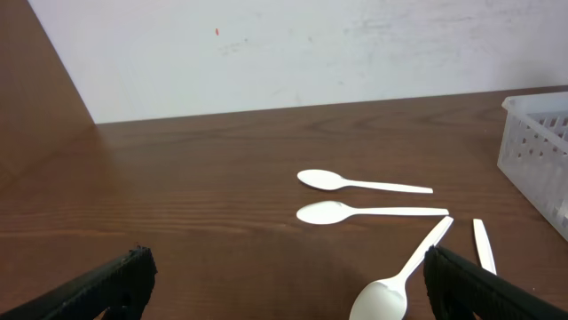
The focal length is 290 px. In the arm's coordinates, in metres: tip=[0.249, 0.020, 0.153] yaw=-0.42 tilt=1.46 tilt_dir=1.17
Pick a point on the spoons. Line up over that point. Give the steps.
Spoons: pixel (364, 184)
Going straight down, the gripper lands: below the picture
Offset right in the picture ≈ 0.083 m
Offset up in the picture ≈ 0.238 m
Picture right, in the arm's axes = (cos(yaw), sin(yaw)) = (cos(-0.42), sin(-0.42)) = (0.913, -0.408)
Picture up, in the arm's axes = (-sin(yaw), cos(yaw)) = (0.408, 0.913)
Move = offset right · picture right + offset up · picture up = 0.083 · (0.913, -0.408) + 0.238 · (0.408, 0.913) = (0.173, 0.183) m
Goal = tip + move = (0.249, 0.020) + (0.173, 0.183) = (0.422, 0.203) m
Distance to move = √(0.173² + 0.183²) = 0.252 m
Already lined up (within 0.02 m)? 0.252 ≥ 0.02, so no
